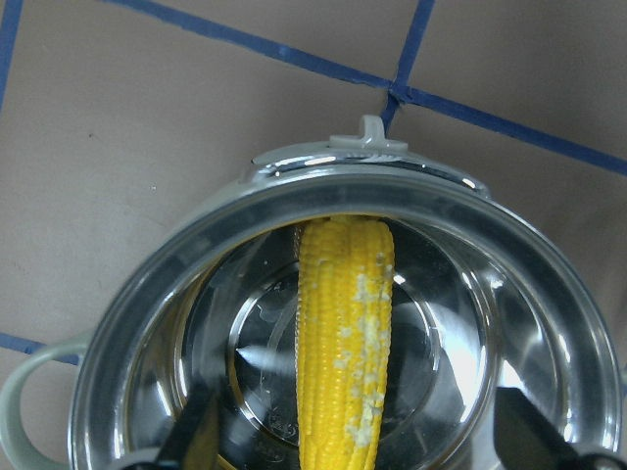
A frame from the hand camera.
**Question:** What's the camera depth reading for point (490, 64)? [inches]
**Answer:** 11.9

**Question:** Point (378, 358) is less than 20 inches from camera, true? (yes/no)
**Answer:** Yes

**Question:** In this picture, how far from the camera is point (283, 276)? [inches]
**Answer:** 10.9

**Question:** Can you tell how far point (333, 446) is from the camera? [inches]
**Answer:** 9.3

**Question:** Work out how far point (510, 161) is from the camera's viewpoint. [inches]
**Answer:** 12.3

